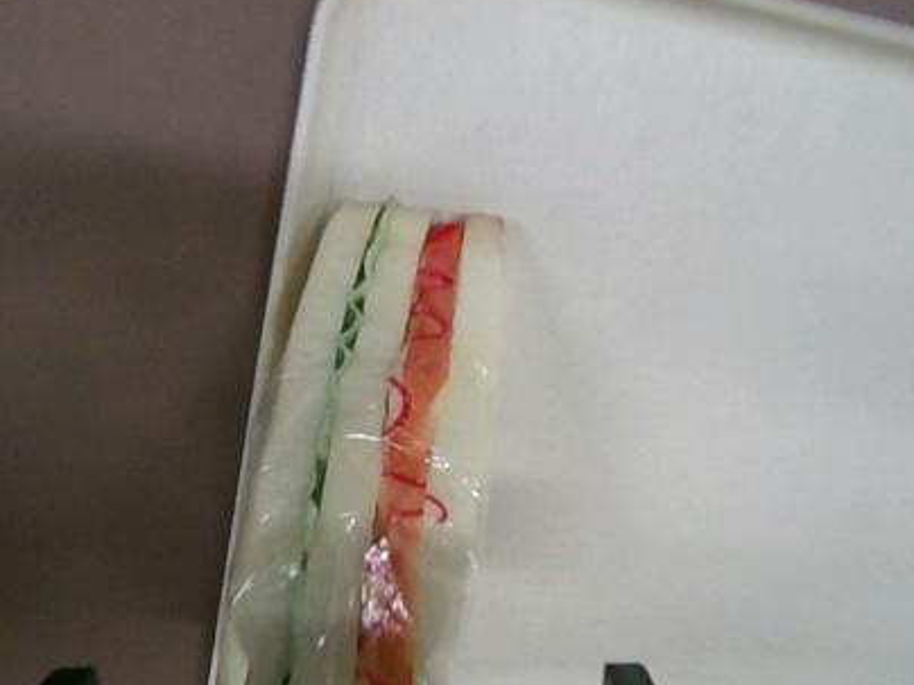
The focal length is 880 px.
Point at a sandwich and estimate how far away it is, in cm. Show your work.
Position in the image: (372, 491)
Edges: (250, 526), (473, 563)
Size in the image = √((473 − 250)² + (563 − 526)²) = 226 px
True size ≈ 4.9 cm
Depth = focal length × true size / size in the image = 880 × 4.9 / 226 = 19.1 cm
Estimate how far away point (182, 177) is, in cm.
24.0
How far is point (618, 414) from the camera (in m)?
0.260
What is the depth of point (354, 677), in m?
0.173
